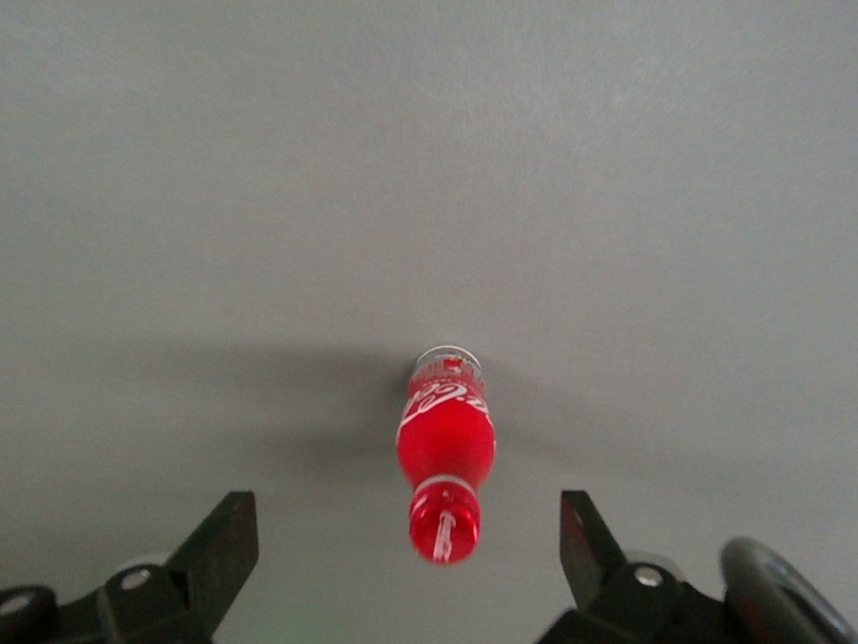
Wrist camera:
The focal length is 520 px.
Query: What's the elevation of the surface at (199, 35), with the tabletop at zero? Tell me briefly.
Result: It's 0.0 inches up.
